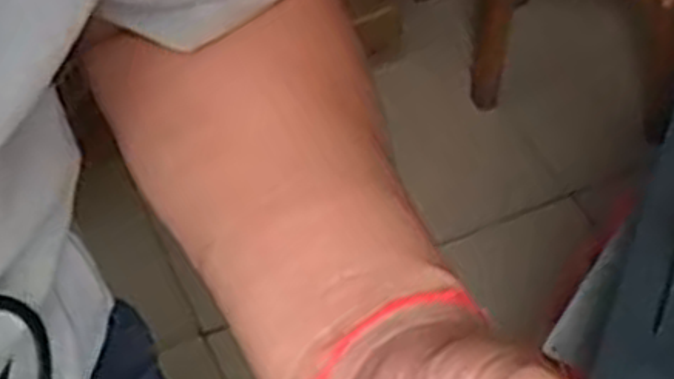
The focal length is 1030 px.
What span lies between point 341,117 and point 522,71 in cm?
108.0

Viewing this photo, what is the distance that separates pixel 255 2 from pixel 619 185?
1017mm

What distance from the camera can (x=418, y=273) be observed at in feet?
0.936

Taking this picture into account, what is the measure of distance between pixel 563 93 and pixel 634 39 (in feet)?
0.378

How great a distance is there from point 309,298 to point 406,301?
0.109 feet

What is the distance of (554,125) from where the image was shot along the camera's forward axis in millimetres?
1343

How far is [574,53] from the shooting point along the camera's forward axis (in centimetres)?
136.3

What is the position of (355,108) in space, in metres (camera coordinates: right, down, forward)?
(0.007, -0.027, 0.345)

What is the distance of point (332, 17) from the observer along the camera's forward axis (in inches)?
14.83

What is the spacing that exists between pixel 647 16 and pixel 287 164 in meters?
1.101

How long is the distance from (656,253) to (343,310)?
34.8cm

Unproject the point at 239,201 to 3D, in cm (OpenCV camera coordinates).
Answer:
(-3.0, 0.4, 33.0)

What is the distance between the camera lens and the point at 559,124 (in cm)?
133.9

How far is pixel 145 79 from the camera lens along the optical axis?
36.7cm

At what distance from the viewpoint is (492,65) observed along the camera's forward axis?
4.184 ft

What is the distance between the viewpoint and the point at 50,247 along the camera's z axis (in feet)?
1.275

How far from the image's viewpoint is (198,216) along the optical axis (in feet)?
1.122

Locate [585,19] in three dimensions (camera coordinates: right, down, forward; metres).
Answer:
(0.332, -0.228, 1.367)
